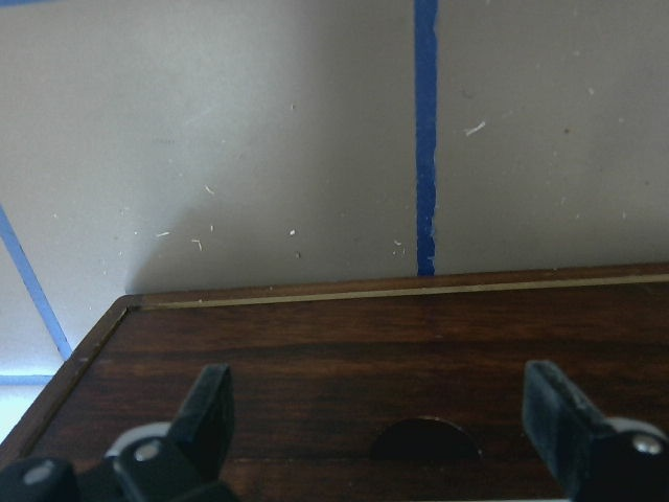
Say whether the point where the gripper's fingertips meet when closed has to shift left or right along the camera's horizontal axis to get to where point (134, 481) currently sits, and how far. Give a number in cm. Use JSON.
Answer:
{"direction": "left", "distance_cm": 4.9}

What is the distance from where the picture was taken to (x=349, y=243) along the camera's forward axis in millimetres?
265

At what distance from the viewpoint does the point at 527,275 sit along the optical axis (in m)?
0.26

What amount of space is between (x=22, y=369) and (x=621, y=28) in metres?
0.41

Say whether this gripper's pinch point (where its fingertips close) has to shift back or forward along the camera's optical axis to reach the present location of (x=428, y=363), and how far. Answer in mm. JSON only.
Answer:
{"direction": "forward", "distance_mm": 56}

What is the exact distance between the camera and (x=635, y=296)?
0.23m

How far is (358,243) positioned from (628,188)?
0.14 meters

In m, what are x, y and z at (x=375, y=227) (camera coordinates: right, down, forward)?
(0.017, -0.012, 0.258)

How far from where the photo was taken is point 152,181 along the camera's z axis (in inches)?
10.08

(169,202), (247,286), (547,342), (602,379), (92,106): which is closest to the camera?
(602,379)

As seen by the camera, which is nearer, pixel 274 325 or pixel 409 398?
pixel 409 398

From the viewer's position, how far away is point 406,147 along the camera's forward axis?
23.5cm

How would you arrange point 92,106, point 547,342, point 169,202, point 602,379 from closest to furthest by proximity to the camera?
1. point 602,379
2. point 547,342
3. point 92,106
4. point 169,202

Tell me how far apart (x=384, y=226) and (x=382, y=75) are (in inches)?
3.01

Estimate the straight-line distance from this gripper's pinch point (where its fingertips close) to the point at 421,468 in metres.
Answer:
0.04

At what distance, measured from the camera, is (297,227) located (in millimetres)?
262

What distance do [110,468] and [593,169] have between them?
0.23 metres

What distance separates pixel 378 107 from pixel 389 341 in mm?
109

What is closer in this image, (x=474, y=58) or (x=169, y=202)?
(x=474, y=58)

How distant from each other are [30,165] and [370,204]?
18.1 centimetres

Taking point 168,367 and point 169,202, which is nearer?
point 168,367

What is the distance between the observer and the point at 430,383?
205 mm

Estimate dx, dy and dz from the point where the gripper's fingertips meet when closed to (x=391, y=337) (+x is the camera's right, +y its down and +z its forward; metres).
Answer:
(0.012, 0.003, 0.074)

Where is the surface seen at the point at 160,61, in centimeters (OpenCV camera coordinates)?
(-8.4, -8.7, 22.4)

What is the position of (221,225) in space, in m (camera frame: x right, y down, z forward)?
(-0.066, -0.013, 0.266)

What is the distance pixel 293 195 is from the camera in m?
0.25

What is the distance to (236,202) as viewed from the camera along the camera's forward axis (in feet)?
0.85
